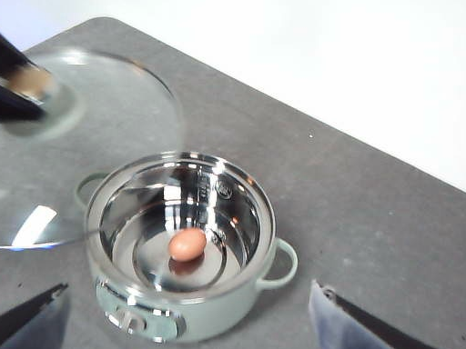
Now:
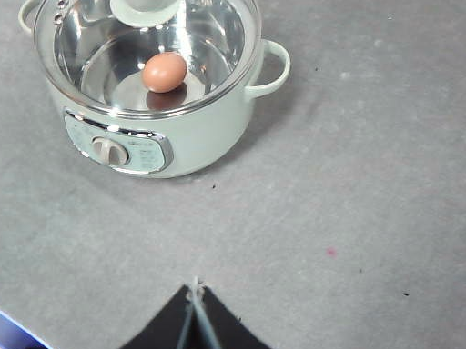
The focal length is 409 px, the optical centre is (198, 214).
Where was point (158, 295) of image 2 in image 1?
out of view
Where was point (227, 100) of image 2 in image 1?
[239, 291]
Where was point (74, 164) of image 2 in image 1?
[93, 314]
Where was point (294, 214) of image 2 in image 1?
out of view
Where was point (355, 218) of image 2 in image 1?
out of view
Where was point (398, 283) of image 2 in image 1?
out of view
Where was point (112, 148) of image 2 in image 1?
[133, 320]
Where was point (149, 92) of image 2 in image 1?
[171, 259]
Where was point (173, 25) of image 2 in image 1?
[203, 204]
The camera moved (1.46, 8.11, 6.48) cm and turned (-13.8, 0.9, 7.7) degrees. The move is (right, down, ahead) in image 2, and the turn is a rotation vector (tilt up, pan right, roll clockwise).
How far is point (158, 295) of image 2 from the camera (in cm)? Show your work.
Same point in image 1: out of view, so can't triangulate
Depth ≈ 45.4 cm
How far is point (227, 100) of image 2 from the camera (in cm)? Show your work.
Same point in image 1: (239, 291)
Lens distortion: small
With the camera's turn undone = (239, 291) rotated by (13.8, -0.9, -7.7) degrees = (235, 186)
Parallax in y = 186 − 100 = 86 px
Pixels from centre = 186 − 214 = -28 px
Depth = (focal length × move down − pixels from centre × move ahead) ÷ parallax = (409 × 8.11 − (-28) × 6.48) ÷ 86 = (3316.99 − (-181.44)) ÷ 86 = 3498.43 ÷ 86 = 40.7 cm
